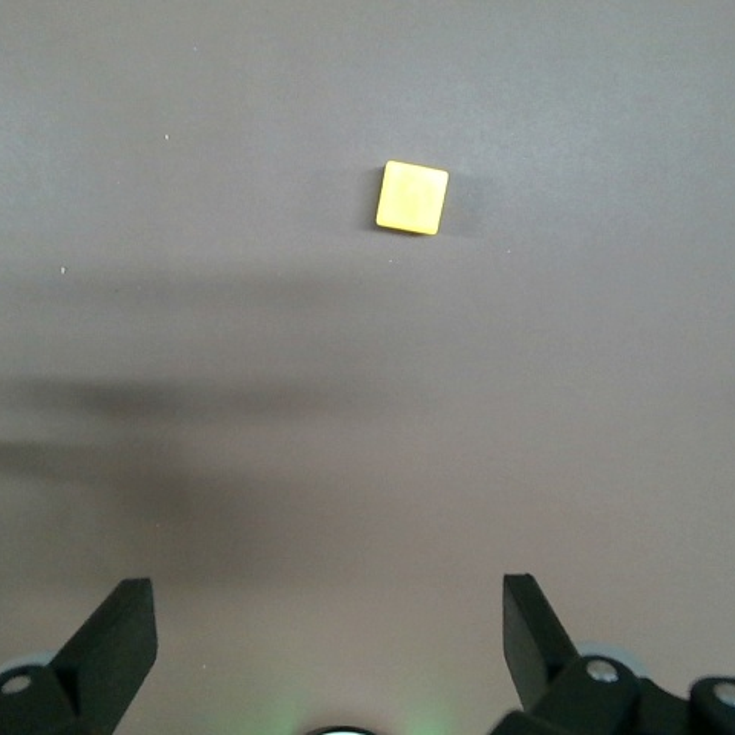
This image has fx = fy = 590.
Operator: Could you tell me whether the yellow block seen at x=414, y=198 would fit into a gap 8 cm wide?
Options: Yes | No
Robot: Yes
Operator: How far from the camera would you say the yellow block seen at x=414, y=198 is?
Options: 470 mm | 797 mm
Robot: 470 mm
